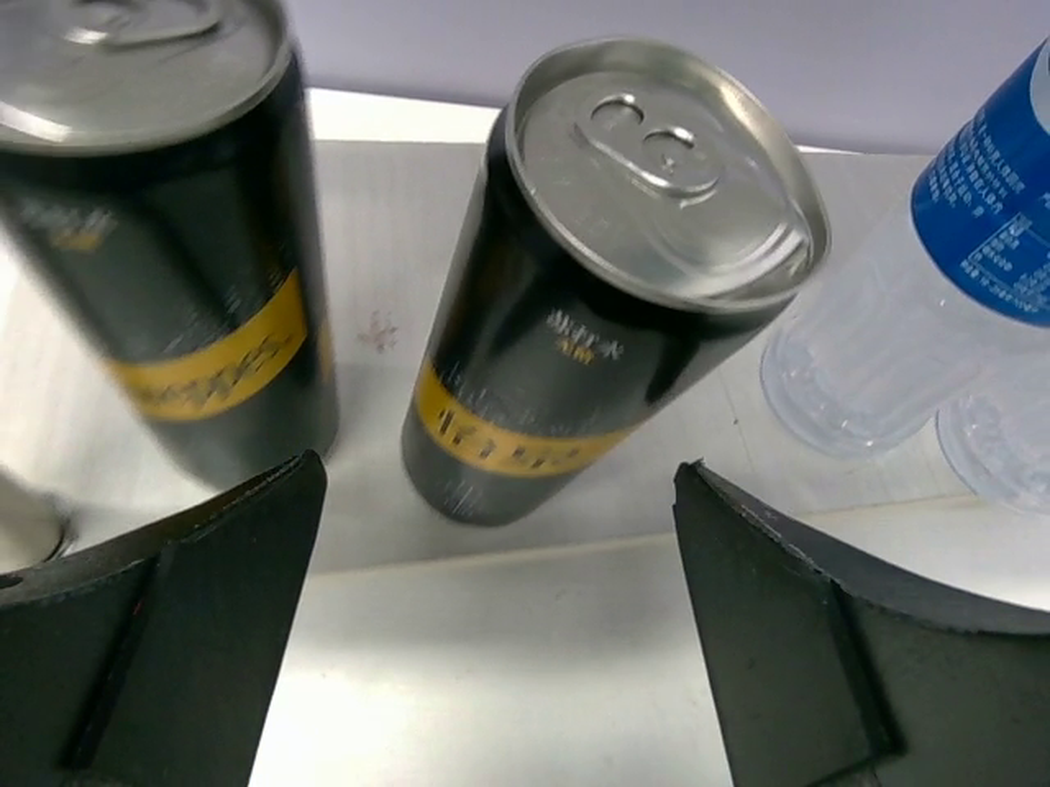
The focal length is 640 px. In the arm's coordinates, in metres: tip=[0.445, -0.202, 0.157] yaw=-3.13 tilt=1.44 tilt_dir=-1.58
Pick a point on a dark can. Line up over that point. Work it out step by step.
Dark can: at (624, 279)
Where the gripper would land: (497, 473)
Gap right in the picture ~ 0.007 m
Gap up in the picture ~ -0.001 m
Picture right, in the arm's axes = (cos(yaw), sin(yaw)) = (cos(-3.13), sin(-3.13)) = (-1.000, -0.012)
Picture up, in the arm's axes = (-sin(yaw), cos(yaw)) = (0.012, -1.000)
Move = gap right * picture right + gap up * picture up = 0.007 * (-1.000, -0.012) + (-0.001) * (0.012, -1.000) = (-0.007, 0.001) m
Target = tip + move = (0.445, -0.202) + (-0.007, 0.001) = (0.438, -0.201) m
Distance to move = sqrt((-0.007)**2 + 0.001**2) = 0.007 m
Lined up to begin with (within 0.02 m)? 0.007 < 0.02, so yes
